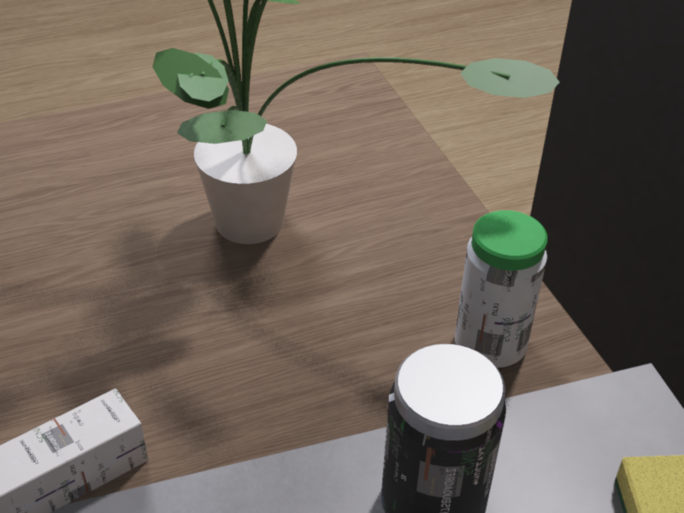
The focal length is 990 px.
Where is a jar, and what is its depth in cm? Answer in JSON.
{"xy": [443, 432], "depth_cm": 60.0}
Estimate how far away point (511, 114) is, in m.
2.217
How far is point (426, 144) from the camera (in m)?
1.029
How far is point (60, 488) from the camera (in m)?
0.690
